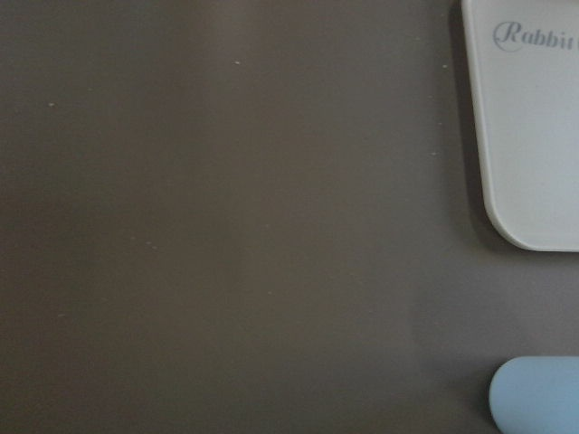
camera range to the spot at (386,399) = 26.6 centimetres
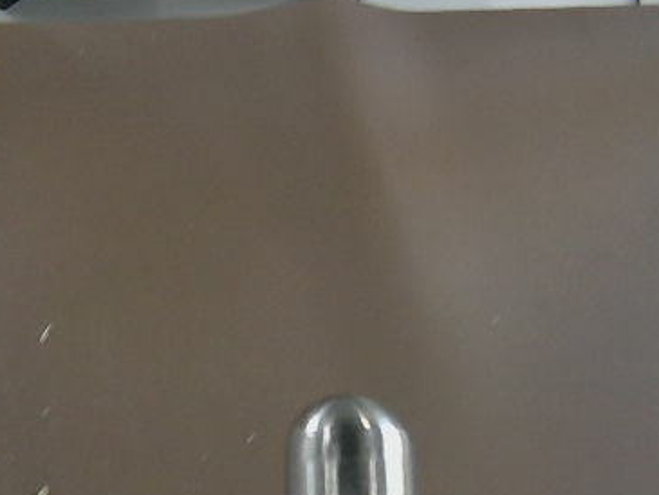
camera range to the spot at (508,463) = 25.8 centimetres
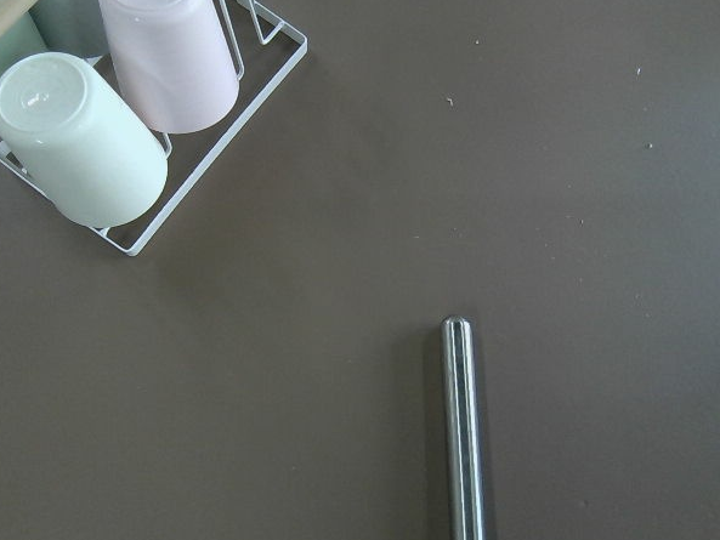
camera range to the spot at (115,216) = 34.2 centimetres
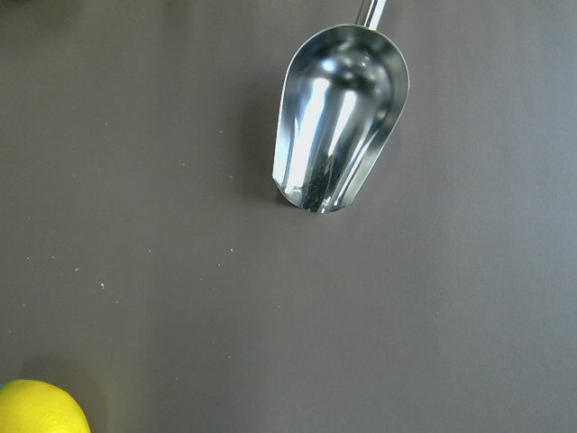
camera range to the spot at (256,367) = 33.5 centimetres
